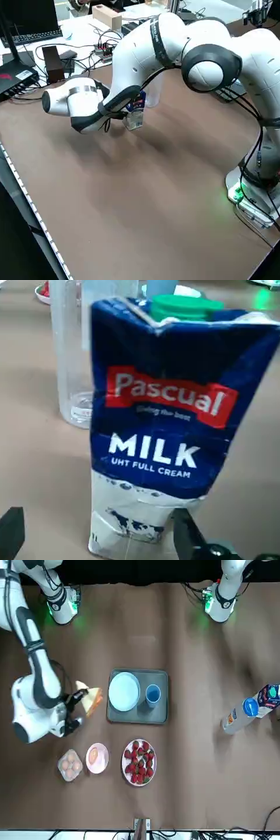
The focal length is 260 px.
[INFO] estimated depth of the upright milk carton at (159,430): 12.4 centimeters
[INFO] line length the surface at (8,324) to the upright milk carton at (159,430): 57.7 centimeters
[INFO] nearest pick (the surface at (162,483), the surface at (264,305)): the surface at (162,483)
[INFO] the surface at (155,528) z-depth: 16.2 centimeters
[INFO] the surface at (182,324) depth value: 9.6 centimeters
